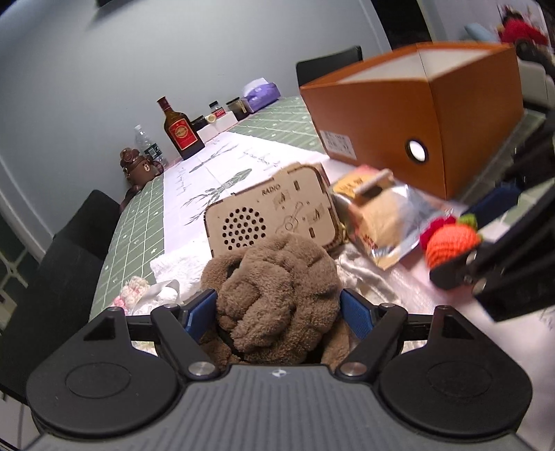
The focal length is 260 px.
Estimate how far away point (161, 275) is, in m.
0.28
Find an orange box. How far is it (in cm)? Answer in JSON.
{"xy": [444, 104], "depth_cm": 15.7}
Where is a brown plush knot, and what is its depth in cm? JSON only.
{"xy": [278, 303], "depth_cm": 12.8}
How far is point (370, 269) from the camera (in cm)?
18.0
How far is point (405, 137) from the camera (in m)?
0.21
